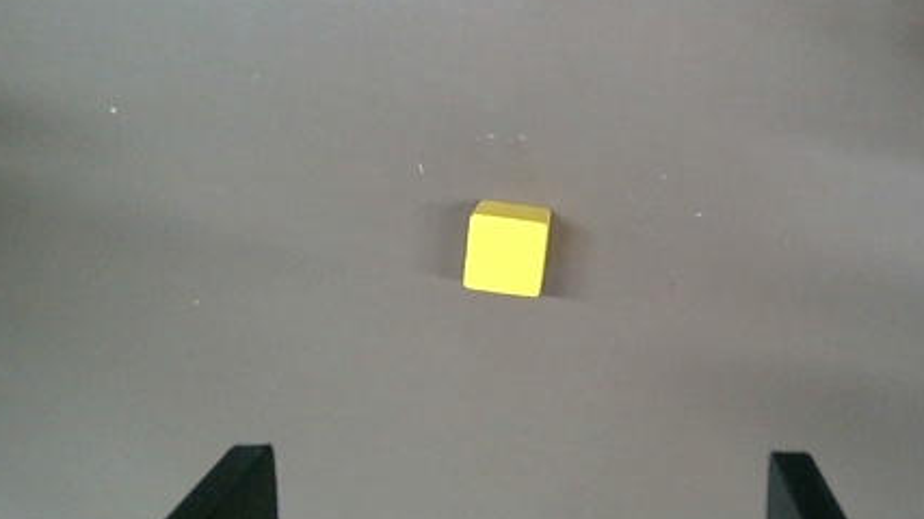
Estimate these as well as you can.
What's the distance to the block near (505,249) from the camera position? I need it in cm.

53.6 cm

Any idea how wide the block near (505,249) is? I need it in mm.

53 mm

